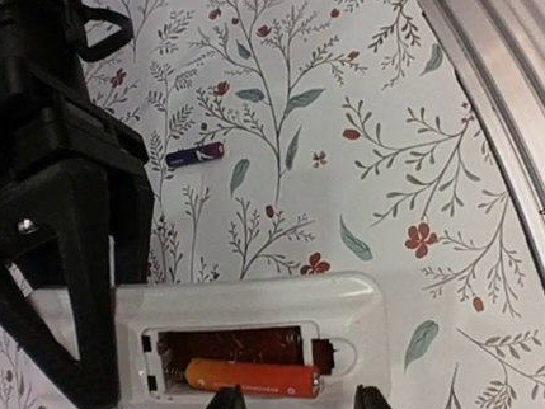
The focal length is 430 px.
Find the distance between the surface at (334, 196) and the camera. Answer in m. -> 0.259 m.
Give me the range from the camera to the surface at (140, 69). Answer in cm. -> 35.7 cm.
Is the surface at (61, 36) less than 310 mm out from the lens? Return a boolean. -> True
